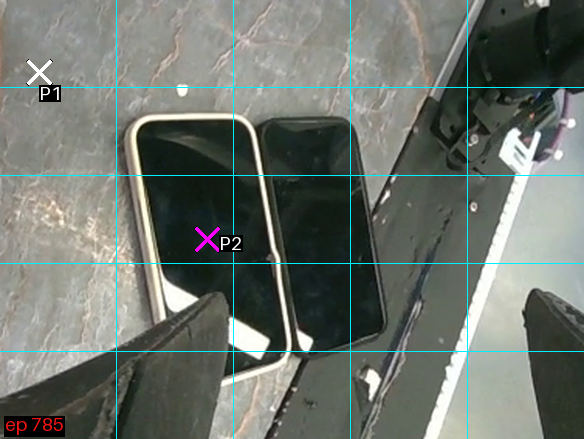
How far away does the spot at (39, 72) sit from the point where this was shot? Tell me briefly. 12.7 inches, roughly.
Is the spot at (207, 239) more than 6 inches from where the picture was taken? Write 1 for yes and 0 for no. 1
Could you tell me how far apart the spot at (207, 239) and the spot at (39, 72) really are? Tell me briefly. Somewhere around 4.6 inches.
